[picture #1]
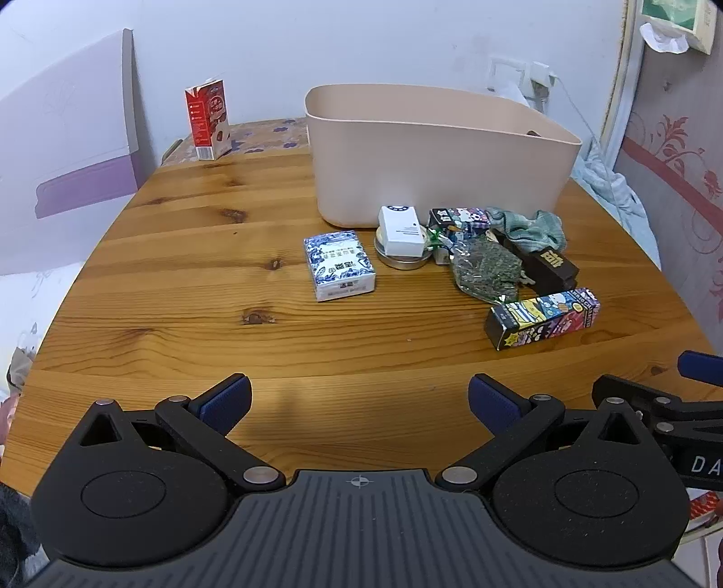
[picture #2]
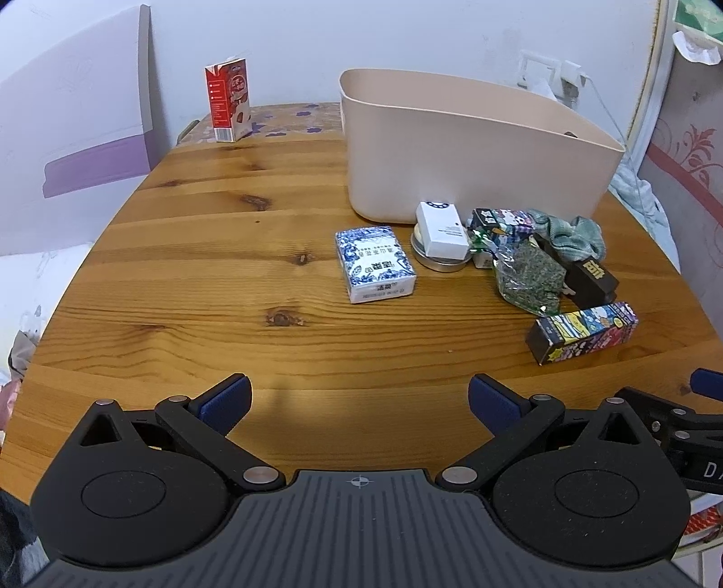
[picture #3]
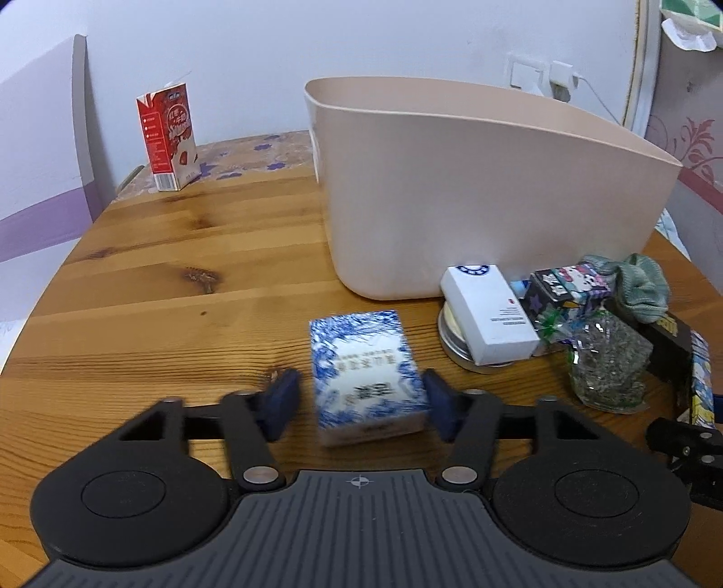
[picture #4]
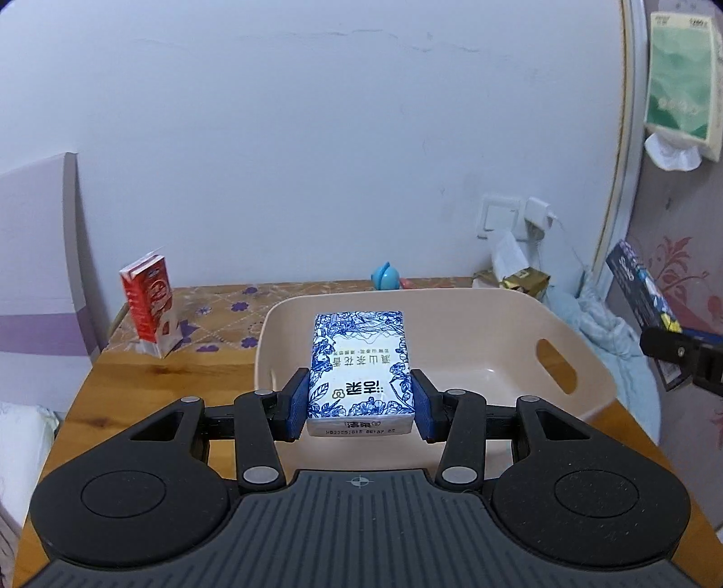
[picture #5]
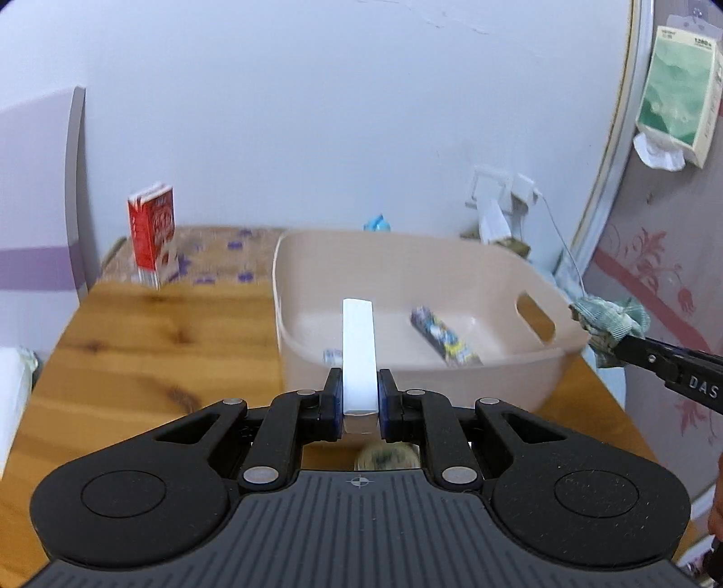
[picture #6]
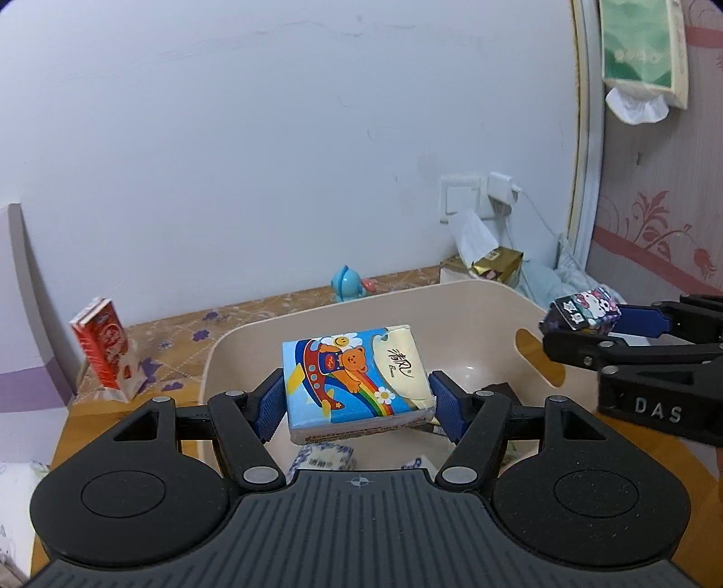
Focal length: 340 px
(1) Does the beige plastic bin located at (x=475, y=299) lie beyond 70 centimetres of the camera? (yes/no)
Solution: No
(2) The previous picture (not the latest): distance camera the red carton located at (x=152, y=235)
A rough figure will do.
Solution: 36 centimetres
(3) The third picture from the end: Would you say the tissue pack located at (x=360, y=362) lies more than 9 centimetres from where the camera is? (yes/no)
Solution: Yes
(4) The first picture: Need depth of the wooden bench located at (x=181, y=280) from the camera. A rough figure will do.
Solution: 28 centimetres
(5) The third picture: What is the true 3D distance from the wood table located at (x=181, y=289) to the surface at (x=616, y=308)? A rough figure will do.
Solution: 30 centimetres
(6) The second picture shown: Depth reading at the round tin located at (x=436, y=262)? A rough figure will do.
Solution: 26 centimetres
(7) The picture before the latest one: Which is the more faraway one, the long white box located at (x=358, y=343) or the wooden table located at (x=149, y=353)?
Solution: The wooden table
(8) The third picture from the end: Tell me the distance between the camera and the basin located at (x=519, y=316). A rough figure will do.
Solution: 37 centimetres
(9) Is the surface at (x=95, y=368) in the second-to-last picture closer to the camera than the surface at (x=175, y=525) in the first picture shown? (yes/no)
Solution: No
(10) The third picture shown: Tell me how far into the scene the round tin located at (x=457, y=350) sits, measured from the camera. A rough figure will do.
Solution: 17 centimetres
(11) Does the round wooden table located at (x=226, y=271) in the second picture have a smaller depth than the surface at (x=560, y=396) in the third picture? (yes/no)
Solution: No
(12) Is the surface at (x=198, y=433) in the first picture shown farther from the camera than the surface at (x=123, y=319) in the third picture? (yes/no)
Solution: No
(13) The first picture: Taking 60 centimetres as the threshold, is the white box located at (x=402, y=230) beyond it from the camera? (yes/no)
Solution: No
